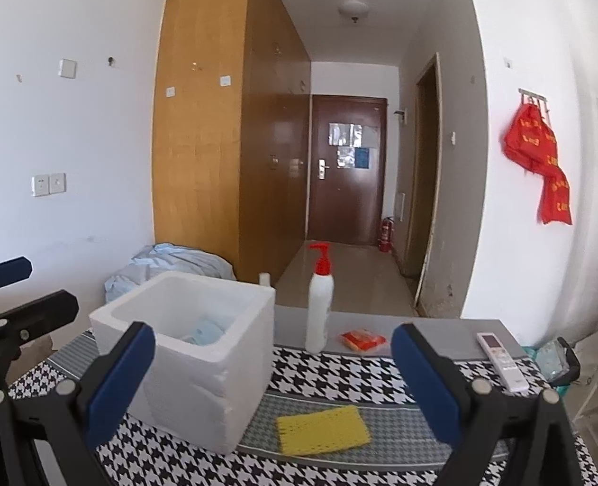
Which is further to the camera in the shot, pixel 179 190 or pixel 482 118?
pixel 179 190

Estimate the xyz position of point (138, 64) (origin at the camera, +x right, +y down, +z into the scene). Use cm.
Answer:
(-88.2, -101.6, 122.3)

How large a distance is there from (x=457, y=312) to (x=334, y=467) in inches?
55.96

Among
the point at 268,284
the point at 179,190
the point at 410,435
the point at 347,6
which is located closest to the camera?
the point at 410,435

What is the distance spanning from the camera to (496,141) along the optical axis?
1105 mm

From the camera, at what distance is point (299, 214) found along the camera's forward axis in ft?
11.262

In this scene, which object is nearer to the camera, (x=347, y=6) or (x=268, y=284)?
(x=268, y=284)

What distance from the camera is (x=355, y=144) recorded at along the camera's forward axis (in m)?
3.679

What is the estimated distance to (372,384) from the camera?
41.7 cm

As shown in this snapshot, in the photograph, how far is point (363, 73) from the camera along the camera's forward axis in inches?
134.15

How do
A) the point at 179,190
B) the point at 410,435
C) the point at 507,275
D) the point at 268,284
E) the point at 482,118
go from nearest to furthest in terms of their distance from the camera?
the point at 410,435 → the point at 268,284 → the point at 482,118 → the point at 507,275 → the point at 179,190

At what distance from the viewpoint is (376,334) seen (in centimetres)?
51.3

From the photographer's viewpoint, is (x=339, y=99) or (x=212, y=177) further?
(x=339, y=99)

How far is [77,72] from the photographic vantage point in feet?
2.790

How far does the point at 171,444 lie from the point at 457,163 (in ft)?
6.115

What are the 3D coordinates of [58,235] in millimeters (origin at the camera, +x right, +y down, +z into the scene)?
(-1027, -32, 935)

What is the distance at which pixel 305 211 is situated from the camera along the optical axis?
3993mm

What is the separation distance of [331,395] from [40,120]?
52.96 inches

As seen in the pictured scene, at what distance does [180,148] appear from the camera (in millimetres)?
1491

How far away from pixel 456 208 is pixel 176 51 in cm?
192.6

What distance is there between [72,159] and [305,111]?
9.610 feet

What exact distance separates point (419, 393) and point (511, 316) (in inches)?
68.34

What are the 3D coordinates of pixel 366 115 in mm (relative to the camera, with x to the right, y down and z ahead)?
(936, -1691, 3551)
